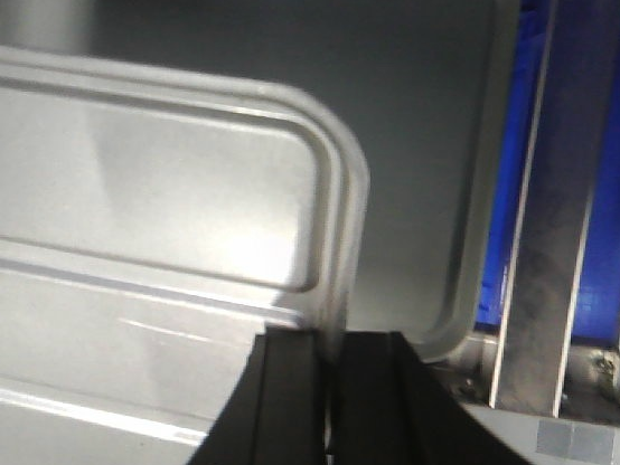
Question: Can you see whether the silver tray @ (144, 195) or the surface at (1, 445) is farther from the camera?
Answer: surface at (1, 445)

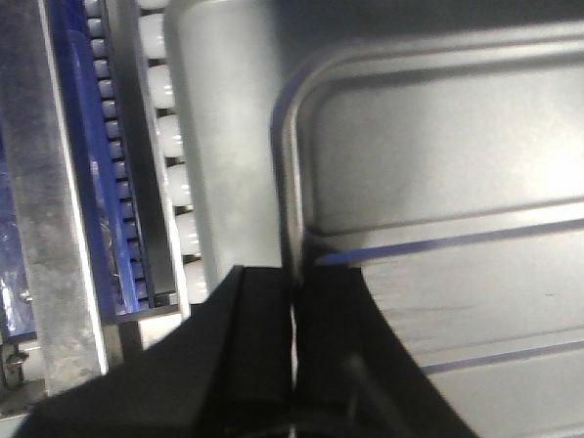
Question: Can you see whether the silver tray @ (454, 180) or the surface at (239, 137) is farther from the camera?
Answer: surface at (239, 137)

